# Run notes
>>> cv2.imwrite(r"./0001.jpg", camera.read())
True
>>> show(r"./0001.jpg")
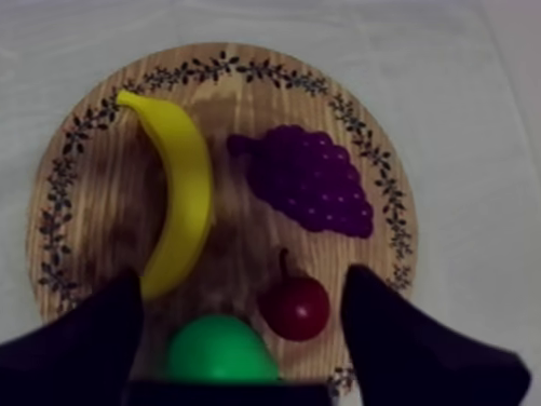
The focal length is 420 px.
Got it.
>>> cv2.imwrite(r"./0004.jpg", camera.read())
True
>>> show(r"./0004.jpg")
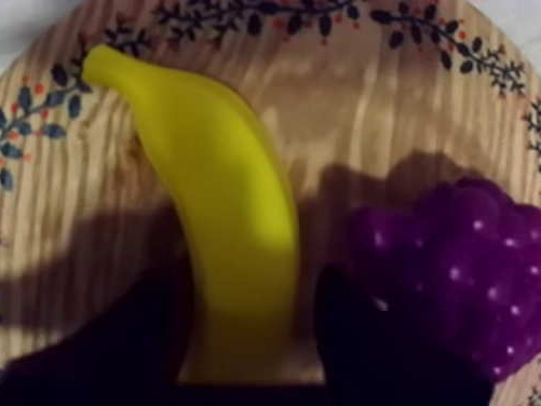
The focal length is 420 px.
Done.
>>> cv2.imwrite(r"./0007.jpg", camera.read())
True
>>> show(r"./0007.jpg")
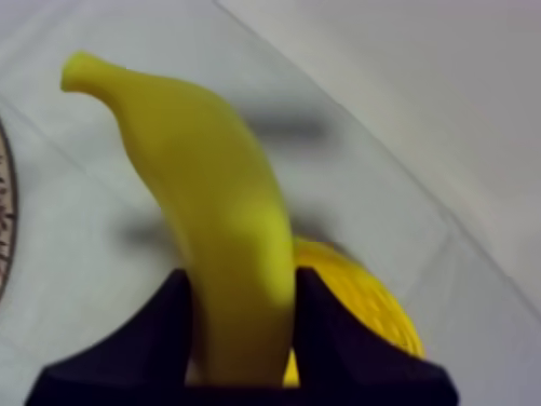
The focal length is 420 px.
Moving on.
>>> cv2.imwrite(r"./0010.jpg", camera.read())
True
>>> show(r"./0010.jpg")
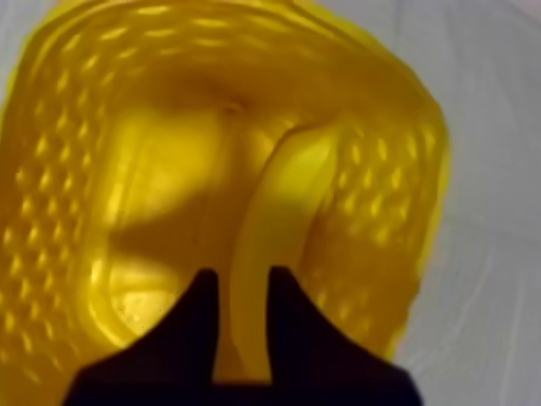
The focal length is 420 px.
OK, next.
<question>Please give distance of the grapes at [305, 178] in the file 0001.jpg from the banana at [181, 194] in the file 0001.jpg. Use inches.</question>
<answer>3.2 inches</answer>
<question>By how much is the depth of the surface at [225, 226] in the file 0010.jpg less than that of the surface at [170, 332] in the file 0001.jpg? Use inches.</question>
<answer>1.7 inches</answer>
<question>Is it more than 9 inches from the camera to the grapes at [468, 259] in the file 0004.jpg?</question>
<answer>no</answer>
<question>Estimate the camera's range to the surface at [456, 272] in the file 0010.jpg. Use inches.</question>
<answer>11.1 inches</answer>
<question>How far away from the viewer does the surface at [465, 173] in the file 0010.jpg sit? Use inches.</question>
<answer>11.1 inches</answer>
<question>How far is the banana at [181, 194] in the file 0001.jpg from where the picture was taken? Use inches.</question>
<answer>10.6 inches</answer>
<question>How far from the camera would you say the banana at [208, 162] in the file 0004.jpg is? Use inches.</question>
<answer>4.4 inches</answer>
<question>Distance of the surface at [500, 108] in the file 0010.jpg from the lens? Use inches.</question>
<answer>11.3 inches</answer>
